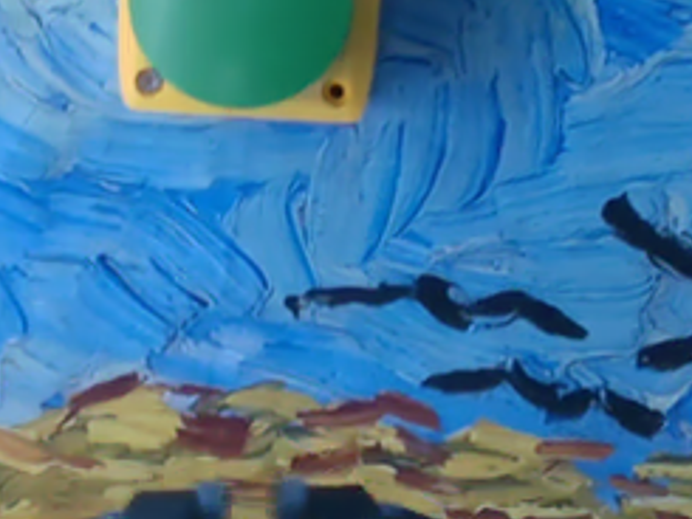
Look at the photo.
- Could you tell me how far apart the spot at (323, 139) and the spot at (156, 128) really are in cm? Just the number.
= 5.5
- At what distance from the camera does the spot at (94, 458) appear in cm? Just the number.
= 43.3
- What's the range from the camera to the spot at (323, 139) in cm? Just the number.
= 41.1
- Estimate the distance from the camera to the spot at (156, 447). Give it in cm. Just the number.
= 43.2
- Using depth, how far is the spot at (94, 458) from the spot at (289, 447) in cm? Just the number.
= 6.6
